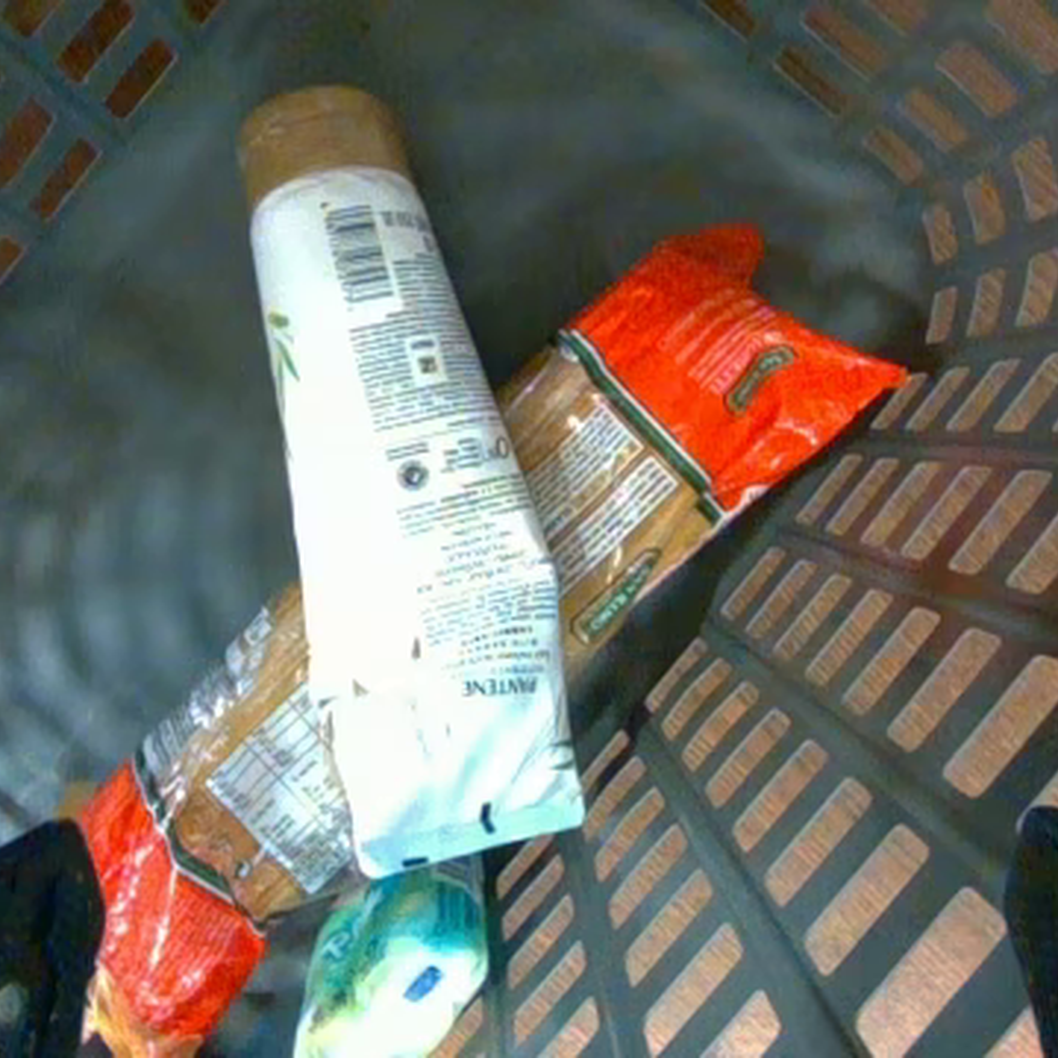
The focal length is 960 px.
object width the white Pantene pouch at pixel (430, 583) (cm)	6.1
the white Pantene pouch at pixel (430, 583) length estimate (cm)	20.9
